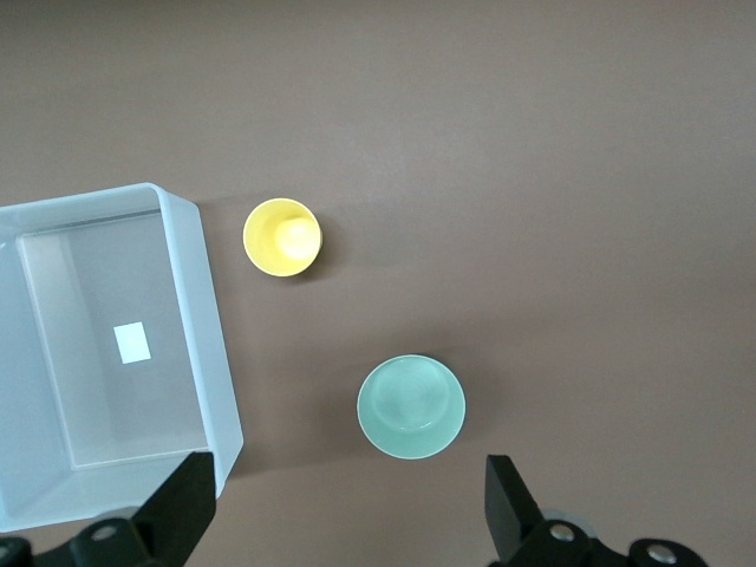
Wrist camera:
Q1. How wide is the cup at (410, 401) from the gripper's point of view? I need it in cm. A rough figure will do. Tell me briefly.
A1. Just about 12 centimeters.

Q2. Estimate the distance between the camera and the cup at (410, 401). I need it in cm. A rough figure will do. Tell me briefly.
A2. I'd estimate 55 centimeters.

